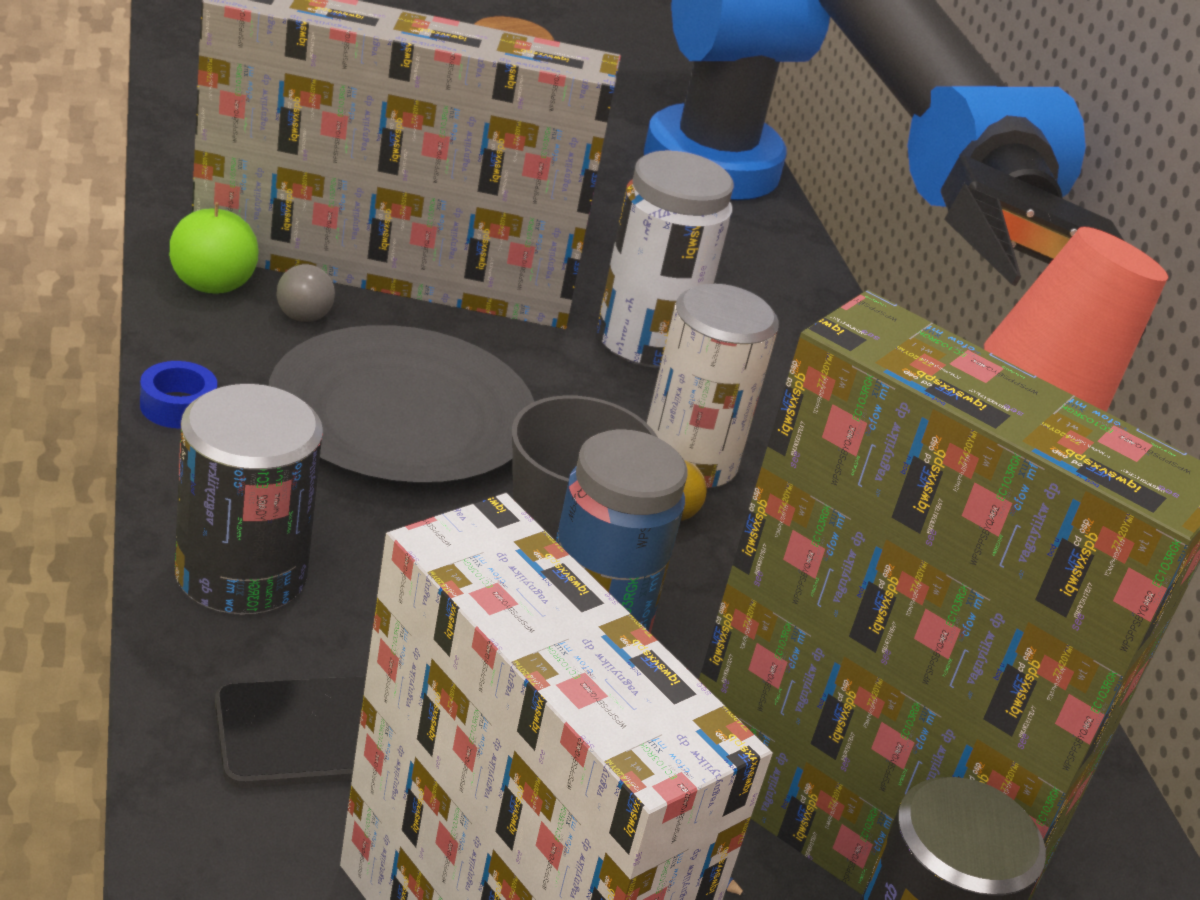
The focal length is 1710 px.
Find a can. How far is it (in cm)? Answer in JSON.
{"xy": [246, 498], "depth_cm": 89.5}
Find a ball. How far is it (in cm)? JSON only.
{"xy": [305, 293], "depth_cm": 116.8}
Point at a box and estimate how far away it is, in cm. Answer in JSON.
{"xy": [403, 149], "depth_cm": 117.6}
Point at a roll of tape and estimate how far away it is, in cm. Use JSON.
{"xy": [169, 382], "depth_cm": 109.6}
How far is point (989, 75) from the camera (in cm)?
132.7
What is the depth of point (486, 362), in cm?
116.8
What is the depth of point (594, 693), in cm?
64.6
